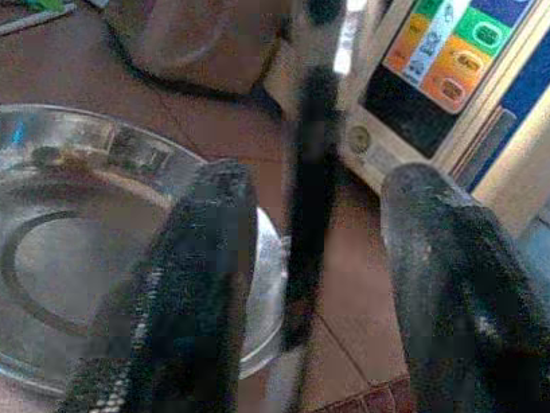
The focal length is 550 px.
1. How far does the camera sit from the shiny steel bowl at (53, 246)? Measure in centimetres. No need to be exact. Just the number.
23
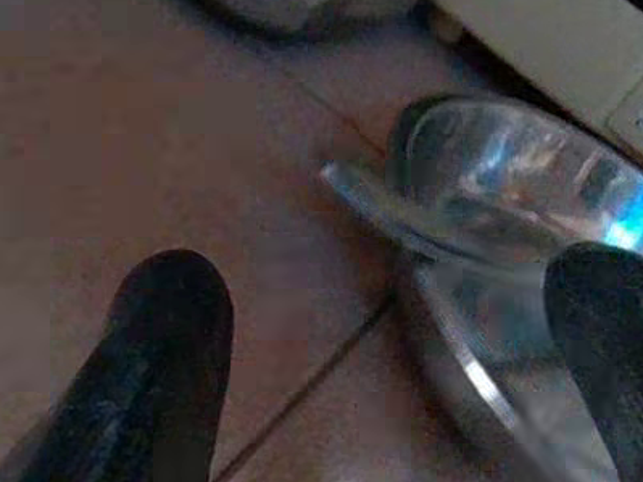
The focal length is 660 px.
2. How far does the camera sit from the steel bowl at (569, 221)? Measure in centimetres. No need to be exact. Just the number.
21
